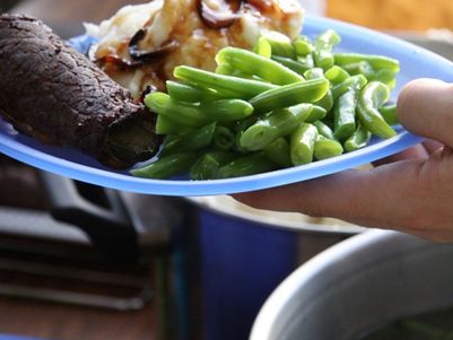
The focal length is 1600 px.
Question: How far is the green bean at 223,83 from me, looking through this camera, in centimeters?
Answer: Relative to the camera, the green bean at 223,83 sits at a depth of 77.2 cm.

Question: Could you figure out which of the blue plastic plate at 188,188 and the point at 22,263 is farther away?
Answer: When the blue plastic plate at 188,188 and the point at 22,263 are compared by camera distance, the farther is the point at 22,263.

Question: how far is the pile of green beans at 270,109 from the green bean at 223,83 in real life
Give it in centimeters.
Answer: From the green bean at 223,83 to the pile of green beans at 270,109 it is 2.6 cm.

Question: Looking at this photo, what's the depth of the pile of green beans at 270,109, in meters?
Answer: The pile of green beans at 270,109 sits 0.771 m from the camera.

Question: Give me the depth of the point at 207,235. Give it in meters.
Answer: The point at 207,235 is at a depth of 0.881 m.

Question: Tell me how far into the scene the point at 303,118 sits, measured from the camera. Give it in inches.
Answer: The camera is separated from the point at 303,118 by 30.1 in.

